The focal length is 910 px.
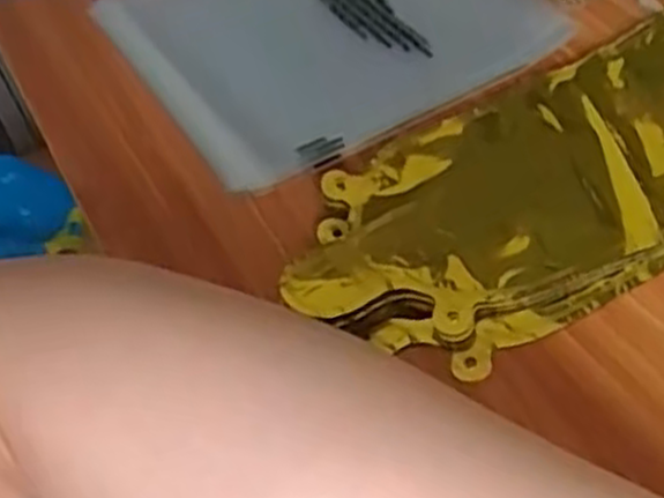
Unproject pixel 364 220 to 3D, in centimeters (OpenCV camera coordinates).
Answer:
(1.5, -1.2, 39.5)

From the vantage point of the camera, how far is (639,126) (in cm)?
41.2

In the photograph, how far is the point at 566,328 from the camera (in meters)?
0.35

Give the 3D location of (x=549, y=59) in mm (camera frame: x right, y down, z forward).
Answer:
(110, -96, 457)

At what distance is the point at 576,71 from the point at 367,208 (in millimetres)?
139

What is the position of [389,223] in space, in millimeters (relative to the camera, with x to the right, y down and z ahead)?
(26, -11, 399)

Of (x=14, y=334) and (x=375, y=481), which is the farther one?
(x=14, y=334)

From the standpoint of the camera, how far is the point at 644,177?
0.39m

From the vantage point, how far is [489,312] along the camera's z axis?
356mm

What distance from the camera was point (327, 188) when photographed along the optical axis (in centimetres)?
40.8

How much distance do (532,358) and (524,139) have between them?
12.1 cm

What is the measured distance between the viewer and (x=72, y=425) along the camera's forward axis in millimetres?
286

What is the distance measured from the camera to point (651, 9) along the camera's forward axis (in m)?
0.48

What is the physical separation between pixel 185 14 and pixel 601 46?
0.24 m

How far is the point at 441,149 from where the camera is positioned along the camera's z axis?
0.42 m

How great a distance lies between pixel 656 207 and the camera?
0.38m

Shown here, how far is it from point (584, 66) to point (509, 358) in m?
0.18

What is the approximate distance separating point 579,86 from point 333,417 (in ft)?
0.81

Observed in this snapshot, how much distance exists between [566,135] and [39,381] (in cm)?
25.6
